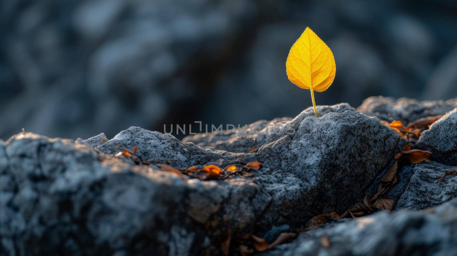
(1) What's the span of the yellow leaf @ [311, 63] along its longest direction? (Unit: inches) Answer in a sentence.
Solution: The real-world length of the yellow leaf @ [311, 63] comes to approximately 3.4 inches.
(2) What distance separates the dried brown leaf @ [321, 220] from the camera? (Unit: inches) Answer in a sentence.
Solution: Relative to the camera, the dried brown leaf @ [321, 220] sits at a depth of 12.4 inches.
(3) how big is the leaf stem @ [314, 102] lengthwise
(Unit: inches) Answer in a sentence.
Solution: At its longest, the leaf stem @ [314, 102] measures roughly 1.1 inches.
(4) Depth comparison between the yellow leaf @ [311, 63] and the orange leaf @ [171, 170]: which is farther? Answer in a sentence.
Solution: Out of the yellow leaf @ [311, 63] and the orange leaf @ [171, 170], the one further from the camera is the yellow leaf.
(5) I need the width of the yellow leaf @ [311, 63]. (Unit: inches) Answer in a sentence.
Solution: The estimated width of the yellow leaf @ [311, 63] is 1.8 inches.
